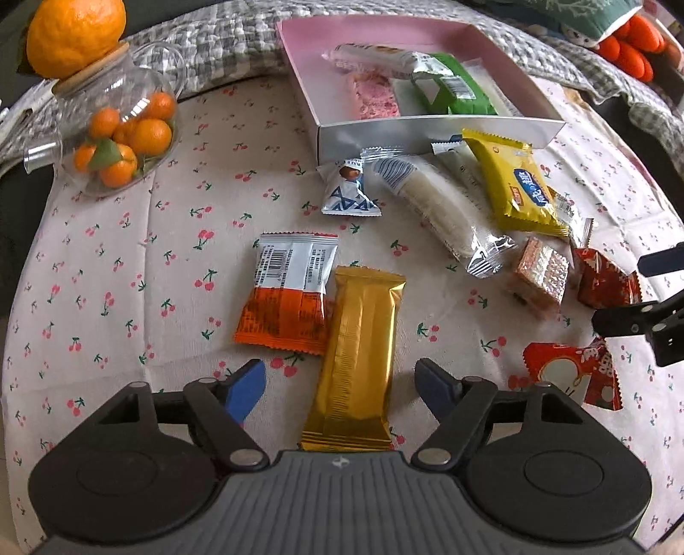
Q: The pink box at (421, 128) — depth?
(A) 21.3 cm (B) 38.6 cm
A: (A)
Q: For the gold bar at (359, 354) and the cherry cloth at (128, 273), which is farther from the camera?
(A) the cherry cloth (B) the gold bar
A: (A)
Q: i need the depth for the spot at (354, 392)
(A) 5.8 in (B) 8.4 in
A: (A)
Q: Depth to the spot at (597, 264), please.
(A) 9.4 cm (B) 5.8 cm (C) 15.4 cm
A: (C)
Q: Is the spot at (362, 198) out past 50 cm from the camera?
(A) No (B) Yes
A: (A)
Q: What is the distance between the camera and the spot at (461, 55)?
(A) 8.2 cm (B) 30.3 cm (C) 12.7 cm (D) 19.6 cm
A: (B)
